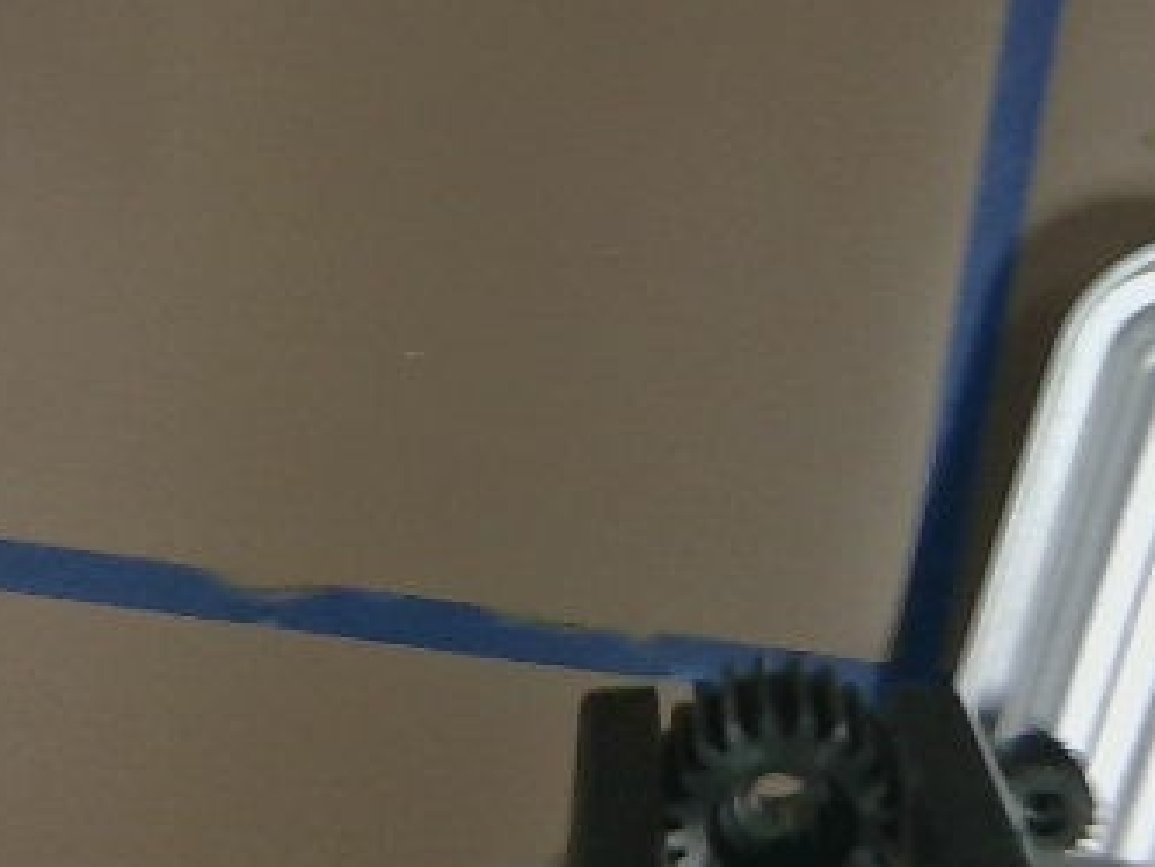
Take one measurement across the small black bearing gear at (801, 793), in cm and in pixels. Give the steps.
Physical span ≈ 1.9 cm
Edges: (666, 793), (892, 793)
Apparent span = 892 - 666 = 226 px
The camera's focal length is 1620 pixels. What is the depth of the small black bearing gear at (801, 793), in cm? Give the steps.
Depth = focal length × physical span / apparent span = 1620 × 1.9 / 226 = 13.6 cm
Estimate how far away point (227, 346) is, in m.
0.295
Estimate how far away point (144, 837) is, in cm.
31.1
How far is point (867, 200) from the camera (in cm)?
30.0
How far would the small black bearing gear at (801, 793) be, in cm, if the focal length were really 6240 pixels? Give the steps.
Depth = focal length × physical span / apparent span = 6240 × 1.9 / 226 = 52.5 cm
